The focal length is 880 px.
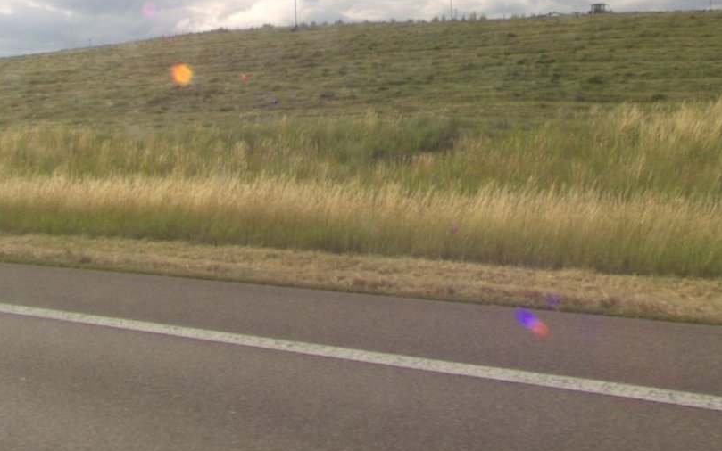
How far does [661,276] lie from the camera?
452 inches

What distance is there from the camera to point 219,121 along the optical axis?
138 feet

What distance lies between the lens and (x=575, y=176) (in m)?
20.8

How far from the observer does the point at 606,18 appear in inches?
2894

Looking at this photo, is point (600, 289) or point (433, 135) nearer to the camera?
point (600, 289)

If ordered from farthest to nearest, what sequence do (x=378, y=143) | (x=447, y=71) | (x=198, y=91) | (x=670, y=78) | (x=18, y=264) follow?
(x=198, y=91) → (x=447, y=71) → (x=670, y=78) → (x=378, y=143) → (x=18, y=264)

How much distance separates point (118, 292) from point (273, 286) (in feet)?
5.97

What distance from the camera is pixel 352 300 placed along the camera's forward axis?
951 centimetres

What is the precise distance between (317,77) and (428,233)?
41490 millimetres

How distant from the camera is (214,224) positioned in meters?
15.4

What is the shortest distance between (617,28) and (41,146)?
42922 millimetres

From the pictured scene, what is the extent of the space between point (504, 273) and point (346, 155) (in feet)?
60.1

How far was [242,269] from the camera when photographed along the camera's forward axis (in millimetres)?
11526

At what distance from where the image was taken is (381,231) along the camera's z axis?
1411cm

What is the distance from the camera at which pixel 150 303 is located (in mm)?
9198

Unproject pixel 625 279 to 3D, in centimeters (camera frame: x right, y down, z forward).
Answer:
(331, 64, 1119)

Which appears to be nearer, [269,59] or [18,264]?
[18,264]

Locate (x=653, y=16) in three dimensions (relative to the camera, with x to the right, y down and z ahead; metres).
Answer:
(24.16, -16.65, 71.75)

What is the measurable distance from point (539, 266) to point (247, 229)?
531 cm

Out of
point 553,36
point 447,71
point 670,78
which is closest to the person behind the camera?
point 670,78

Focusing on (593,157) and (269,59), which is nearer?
(593,157)

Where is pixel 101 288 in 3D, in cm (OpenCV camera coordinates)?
(-305, 70, 1032)

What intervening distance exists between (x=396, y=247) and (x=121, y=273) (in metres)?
4.17
